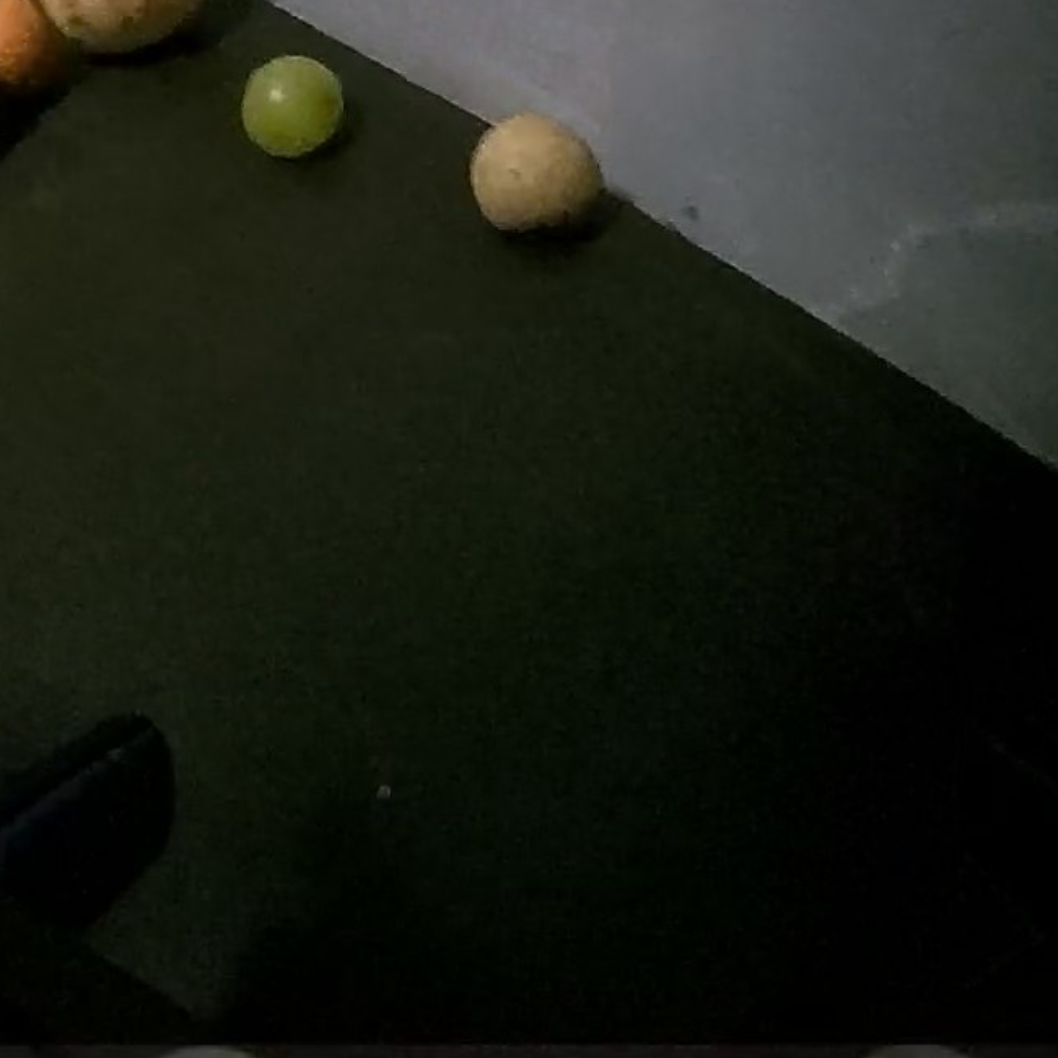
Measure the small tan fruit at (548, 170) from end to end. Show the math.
Real size ≈ 2.8 cm
Edge pixels: (470, 175), (598, 167)
Size in the image = √((598 − 470)² + (175 − 167)²) = 128 px
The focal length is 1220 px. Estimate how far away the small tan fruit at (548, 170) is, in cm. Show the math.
Depth = focal length × real size ÷ size in the image = 1220 × 2.8 ÷ 128 = 26.7 cm
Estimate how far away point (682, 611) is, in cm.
20.5
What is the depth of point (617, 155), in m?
0.281
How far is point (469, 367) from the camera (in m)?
0.246
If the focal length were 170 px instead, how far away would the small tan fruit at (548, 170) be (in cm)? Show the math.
Depth = focal length × real size ÷ size in the image = 170 × 2.8 ÷ 128 = 3.7 cm
